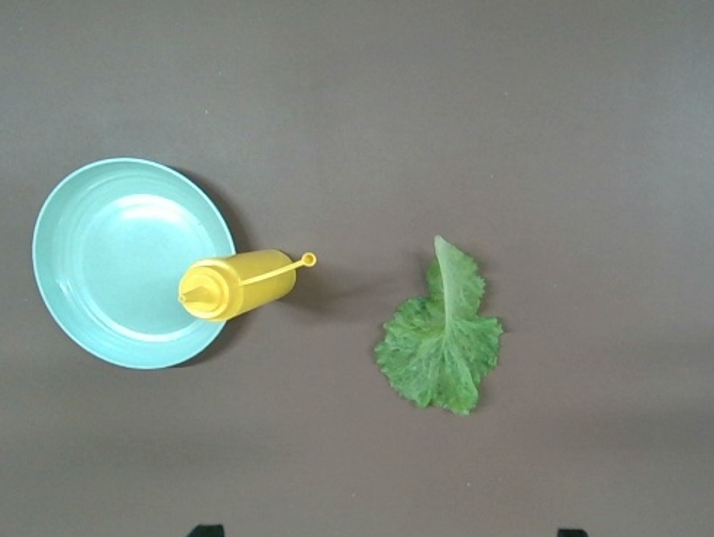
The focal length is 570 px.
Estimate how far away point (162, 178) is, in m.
0.519
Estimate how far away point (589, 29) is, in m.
0.494
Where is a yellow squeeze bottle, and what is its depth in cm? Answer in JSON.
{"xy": [228, 286], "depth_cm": 40.4}
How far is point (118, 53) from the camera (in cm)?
51.6
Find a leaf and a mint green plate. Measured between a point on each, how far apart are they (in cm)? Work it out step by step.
Leaf: at (437, 349), depth ≈ 54.6 cm
Mint green plate: at (124, 225), depth ≈ 54.0 cm
Offset in the image plane ≈ 32.5 cm
Depth offset = 54.6 - 54.0 = 0.6 cm
Total distance = sqrt(offset in the image plane^2 + depth offset^2) = sqrt(32.5^2 + 0.6^2) = 32.5 cm
